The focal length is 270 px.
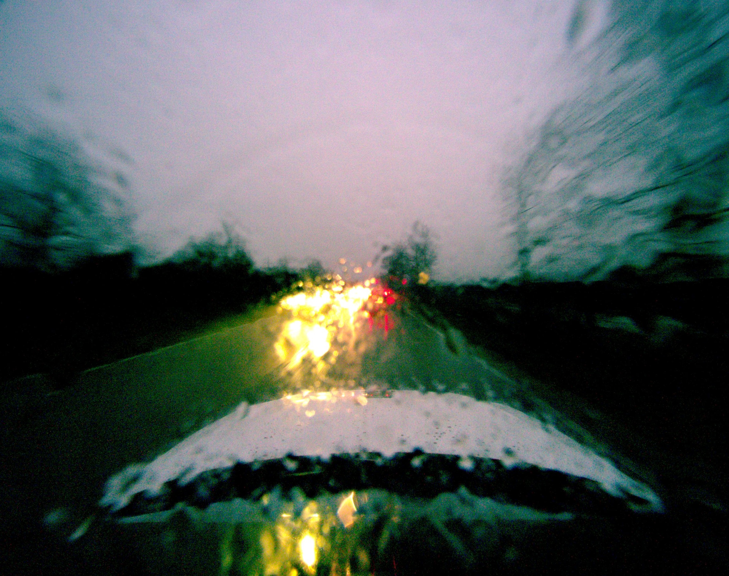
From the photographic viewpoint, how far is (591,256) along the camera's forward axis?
864 centimetres

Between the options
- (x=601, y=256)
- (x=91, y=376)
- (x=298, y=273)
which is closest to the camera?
(x=91, y=376)

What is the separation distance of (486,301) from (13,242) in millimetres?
21971

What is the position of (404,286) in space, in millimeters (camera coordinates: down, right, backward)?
(-25, 2456, -19320)

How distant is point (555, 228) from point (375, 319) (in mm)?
11952

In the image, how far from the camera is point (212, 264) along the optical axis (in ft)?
62.8

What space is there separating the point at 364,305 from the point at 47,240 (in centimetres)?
1520

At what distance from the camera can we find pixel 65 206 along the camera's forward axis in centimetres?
929

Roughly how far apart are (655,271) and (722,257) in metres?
2.12

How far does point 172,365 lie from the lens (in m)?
5.59

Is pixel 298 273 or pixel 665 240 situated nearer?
pixel 665 240

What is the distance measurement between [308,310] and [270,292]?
11840 millimetres

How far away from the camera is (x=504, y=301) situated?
48.5 feet

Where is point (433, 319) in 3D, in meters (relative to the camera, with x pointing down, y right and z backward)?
(1.59, 3.13, -13.41)

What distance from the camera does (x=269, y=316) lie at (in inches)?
588

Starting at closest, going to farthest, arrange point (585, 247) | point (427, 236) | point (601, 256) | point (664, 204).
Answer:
point (664, 204), point (601, 256), point (585, 247), point (427, 236)

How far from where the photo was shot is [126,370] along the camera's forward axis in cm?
531

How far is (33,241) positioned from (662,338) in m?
19.9

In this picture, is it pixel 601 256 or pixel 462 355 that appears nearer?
pixel 462 355

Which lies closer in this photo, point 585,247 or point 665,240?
point 665,240

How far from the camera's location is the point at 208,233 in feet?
62.9

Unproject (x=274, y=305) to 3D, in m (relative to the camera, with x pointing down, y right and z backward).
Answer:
(1.63, -8.44, -24.11)

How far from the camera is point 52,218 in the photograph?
9.37m
